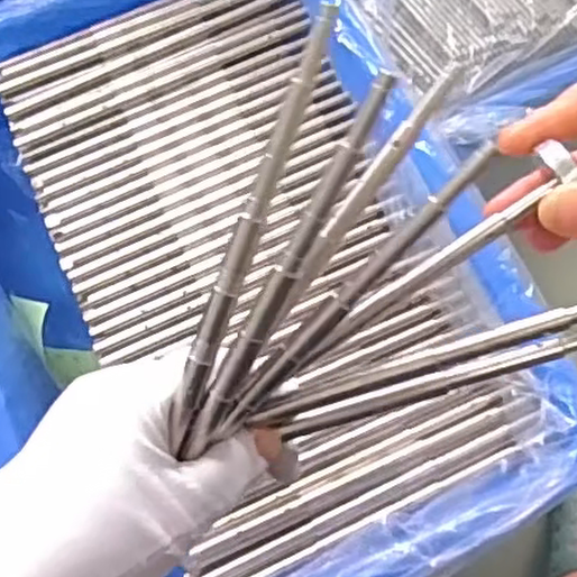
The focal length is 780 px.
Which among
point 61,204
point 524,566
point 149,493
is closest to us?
point 149,493

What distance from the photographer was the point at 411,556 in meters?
0.395

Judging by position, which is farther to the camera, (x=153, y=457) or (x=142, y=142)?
(x=142, y=142)

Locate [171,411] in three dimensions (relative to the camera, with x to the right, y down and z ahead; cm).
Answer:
(-4.1, 4.2, 27.4)

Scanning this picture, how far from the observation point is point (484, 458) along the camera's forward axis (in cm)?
43.5

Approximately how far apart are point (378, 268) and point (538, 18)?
559 mm

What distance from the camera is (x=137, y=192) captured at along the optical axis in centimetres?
50.2

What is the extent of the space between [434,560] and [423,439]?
0.073 meters

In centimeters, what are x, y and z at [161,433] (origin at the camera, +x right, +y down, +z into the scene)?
(-4.4, 4.9, 27.0)

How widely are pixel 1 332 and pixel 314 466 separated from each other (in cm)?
19.5

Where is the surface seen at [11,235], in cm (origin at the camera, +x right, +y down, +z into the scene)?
(-19.5, -3.8, 54.0)

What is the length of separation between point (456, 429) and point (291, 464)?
0.526 ft

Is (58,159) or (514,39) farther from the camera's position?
(514,39)

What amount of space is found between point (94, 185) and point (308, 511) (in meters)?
0.239

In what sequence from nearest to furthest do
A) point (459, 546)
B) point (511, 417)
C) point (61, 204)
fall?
point (459, 546) < point (511, 417) < point (61, 204)

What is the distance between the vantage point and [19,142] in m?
0.495

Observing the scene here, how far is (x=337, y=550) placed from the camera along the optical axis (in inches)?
16.29

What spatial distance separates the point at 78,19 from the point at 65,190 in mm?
120

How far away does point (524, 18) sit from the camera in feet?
2.327

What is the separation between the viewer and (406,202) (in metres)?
0.474

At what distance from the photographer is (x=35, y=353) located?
47.0 cm

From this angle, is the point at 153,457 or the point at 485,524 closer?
the point at 153,457

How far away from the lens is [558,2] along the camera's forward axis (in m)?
0.715
